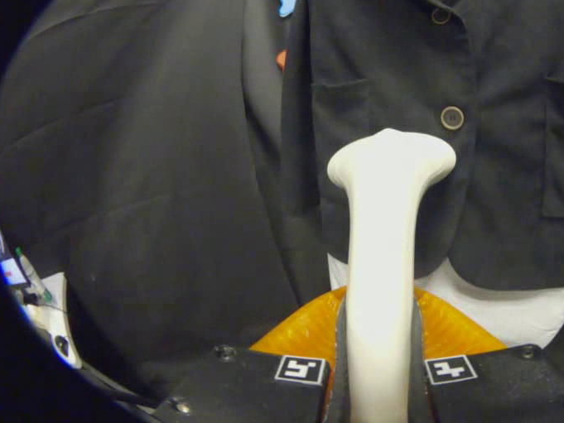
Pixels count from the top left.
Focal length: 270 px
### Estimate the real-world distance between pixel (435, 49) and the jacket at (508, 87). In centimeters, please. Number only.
8.2

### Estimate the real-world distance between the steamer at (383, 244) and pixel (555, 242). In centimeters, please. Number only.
19.7

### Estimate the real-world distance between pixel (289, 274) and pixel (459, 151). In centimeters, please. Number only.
106.2

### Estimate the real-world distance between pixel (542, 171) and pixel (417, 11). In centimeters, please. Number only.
22.0

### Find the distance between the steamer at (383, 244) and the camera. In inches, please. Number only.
4.5

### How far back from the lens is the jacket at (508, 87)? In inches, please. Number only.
5.6

